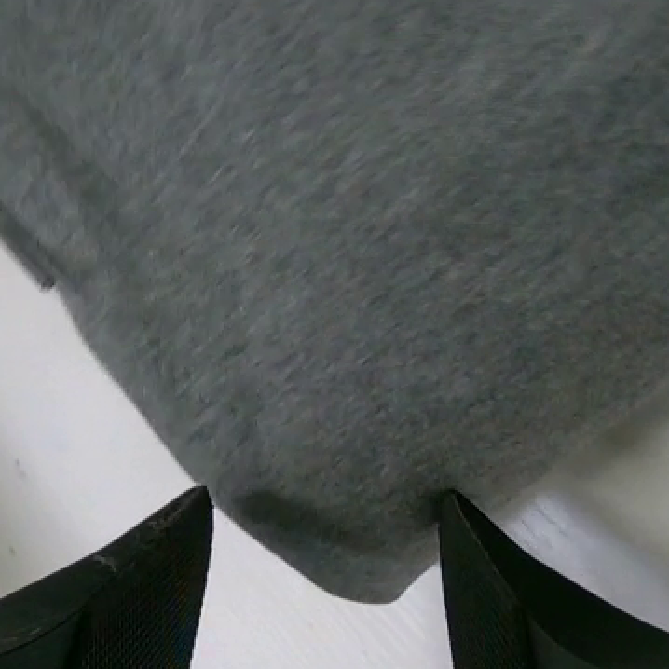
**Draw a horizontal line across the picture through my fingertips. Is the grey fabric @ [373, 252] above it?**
Yes.

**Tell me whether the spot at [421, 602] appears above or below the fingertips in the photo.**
Below.

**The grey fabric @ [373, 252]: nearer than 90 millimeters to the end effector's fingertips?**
Yes.

